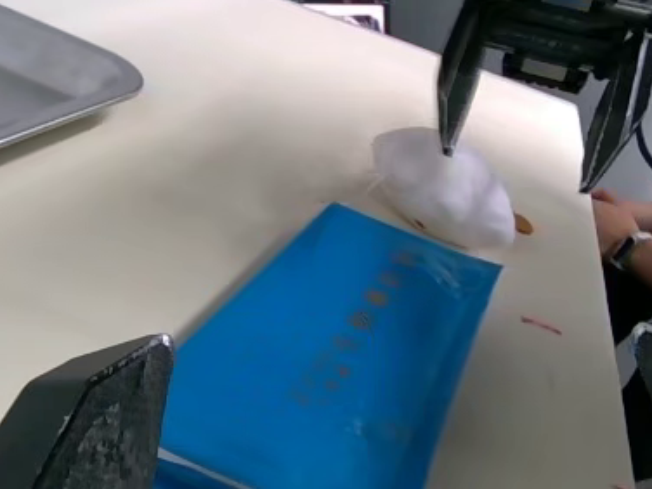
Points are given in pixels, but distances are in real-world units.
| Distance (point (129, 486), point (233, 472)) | 8.8 centimetres |
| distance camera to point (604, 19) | 26.9 centimetres |
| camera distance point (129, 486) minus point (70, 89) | -31.0 centimetres |
